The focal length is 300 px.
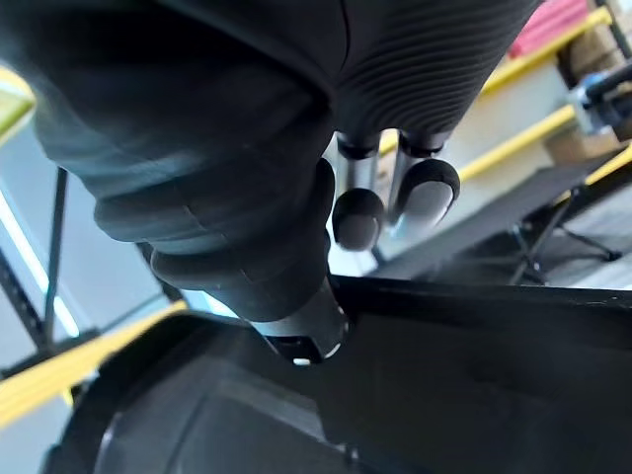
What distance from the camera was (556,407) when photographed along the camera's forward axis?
0.098m

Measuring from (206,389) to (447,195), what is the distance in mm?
140

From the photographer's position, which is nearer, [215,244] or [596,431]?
[215,244]

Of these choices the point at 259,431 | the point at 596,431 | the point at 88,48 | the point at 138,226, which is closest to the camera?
the point at 88,48

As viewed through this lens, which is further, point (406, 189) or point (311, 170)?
point (406, 189)

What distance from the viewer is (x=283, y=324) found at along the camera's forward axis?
0.275ft

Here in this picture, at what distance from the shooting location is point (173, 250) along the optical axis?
6.5 centimetres

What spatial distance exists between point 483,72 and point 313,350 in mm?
89

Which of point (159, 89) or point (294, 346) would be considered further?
point (294, 346)

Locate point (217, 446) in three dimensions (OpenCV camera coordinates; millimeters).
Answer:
(-41, 89, 136)

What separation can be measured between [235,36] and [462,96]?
2.22 inches

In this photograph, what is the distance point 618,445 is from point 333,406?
0.306 ft

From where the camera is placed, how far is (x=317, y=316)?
91mm

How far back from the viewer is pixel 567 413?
0.096 m

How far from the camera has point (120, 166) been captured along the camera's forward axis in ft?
0.161

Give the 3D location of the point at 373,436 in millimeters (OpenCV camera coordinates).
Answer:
(25, 72, 116)

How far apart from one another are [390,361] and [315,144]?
0.096m

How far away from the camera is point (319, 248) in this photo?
0.076m

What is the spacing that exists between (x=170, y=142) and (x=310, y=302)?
5.5 centimetres

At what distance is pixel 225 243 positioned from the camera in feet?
0.203

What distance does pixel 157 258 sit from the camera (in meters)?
0.070

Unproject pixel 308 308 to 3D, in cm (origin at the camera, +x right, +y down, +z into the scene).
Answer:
(0.0, 1.7, 8.6)

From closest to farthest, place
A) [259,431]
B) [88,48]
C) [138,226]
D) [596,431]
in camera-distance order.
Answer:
[88,48] < [138,226] < [596,431] < [259,431]
